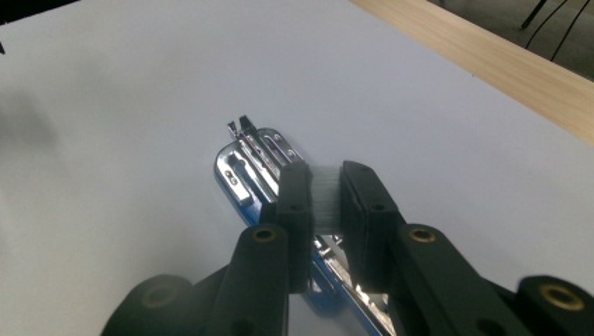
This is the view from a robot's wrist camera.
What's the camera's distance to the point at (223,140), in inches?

9.7

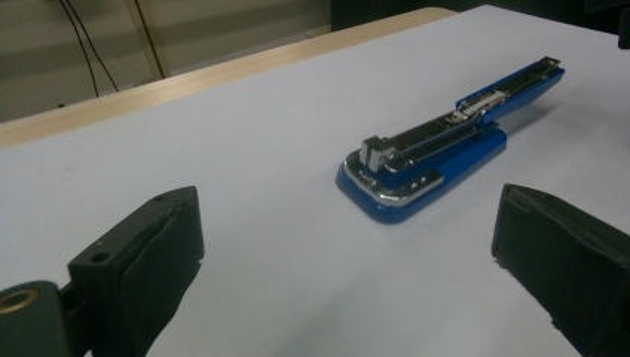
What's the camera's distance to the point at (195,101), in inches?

12.0

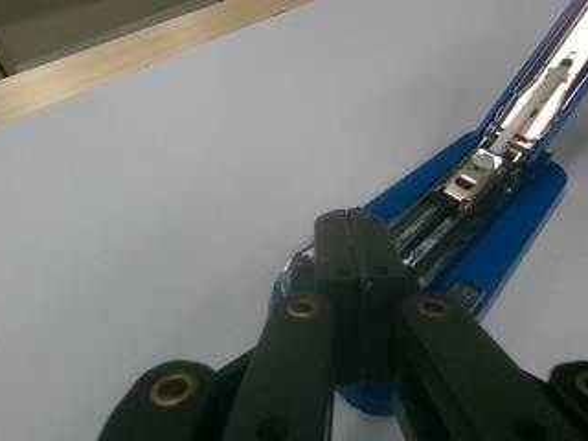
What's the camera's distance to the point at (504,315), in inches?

5.3

